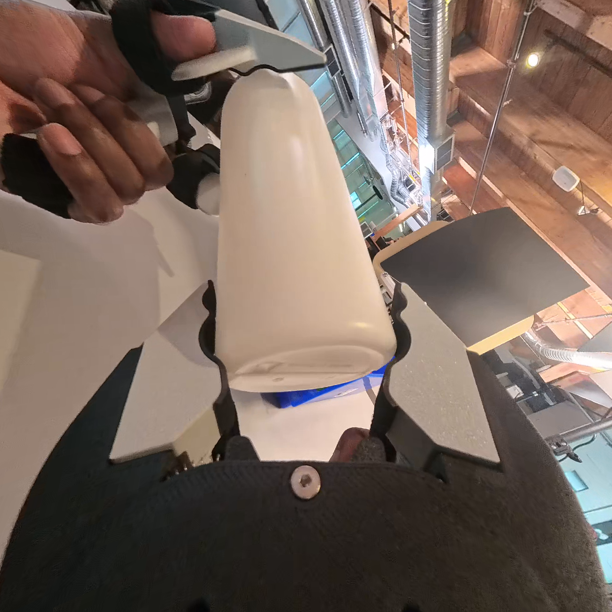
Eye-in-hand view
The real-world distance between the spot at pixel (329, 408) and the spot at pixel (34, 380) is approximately 31.0 cm.
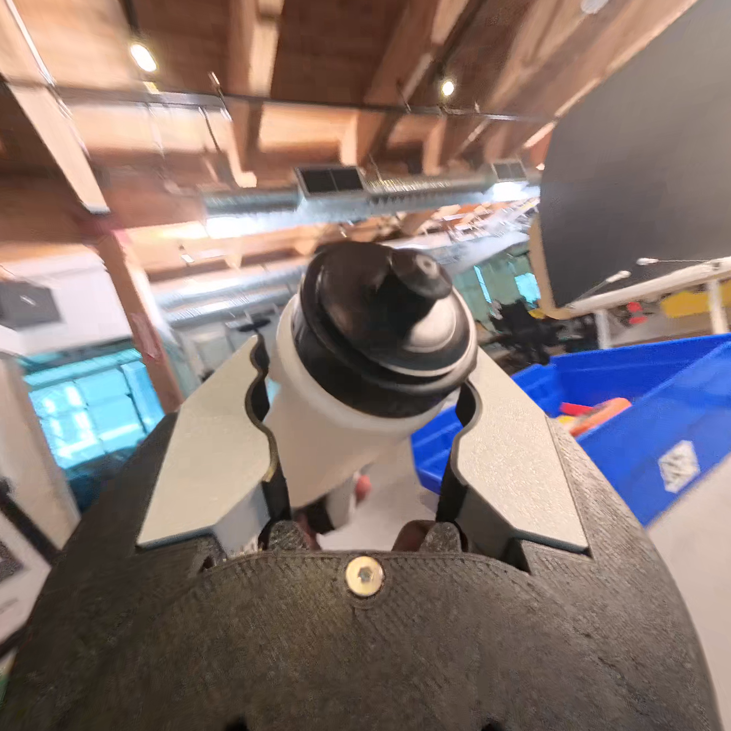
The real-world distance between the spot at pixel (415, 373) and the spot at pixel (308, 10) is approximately 316.2 cm.
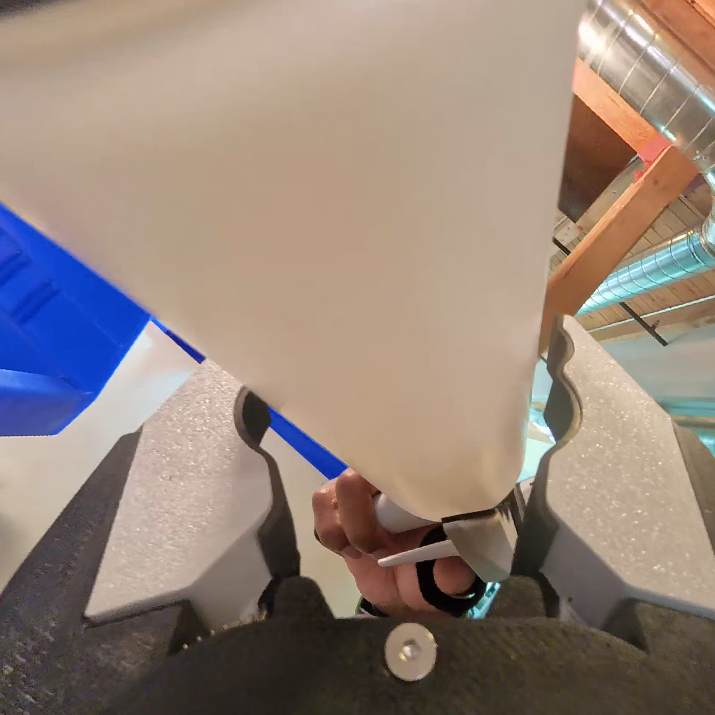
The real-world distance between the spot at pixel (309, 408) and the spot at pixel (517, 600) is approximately 4.6 cm.
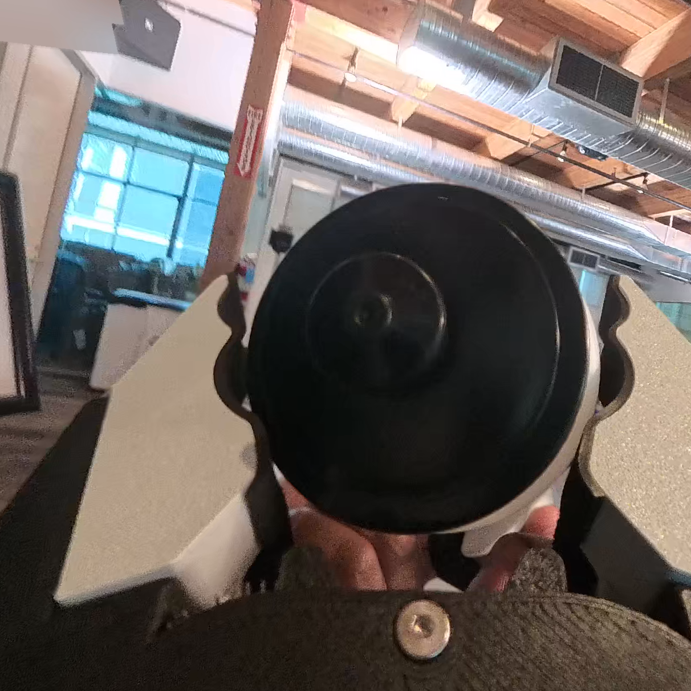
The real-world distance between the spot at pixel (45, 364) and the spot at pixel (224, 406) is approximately 517.5 cm.
